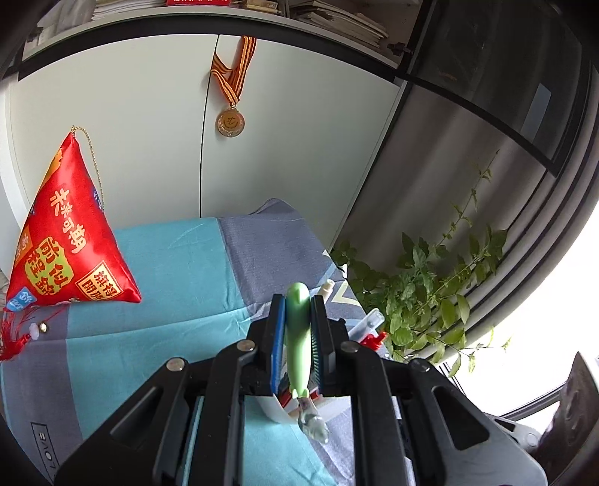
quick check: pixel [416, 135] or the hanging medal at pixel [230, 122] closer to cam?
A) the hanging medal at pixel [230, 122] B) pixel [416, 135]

A) the hanging medal at pixel [230, 122]

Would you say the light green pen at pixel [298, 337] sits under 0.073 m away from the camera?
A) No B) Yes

A) No

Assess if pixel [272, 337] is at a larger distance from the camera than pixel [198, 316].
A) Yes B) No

B) No

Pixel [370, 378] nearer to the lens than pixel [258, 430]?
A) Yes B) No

A) Yes

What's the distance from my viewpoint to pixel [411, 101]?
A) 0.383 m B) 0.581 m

B) 0.581 m

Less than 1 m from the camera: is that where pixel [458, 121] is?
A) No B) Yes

B) Yes

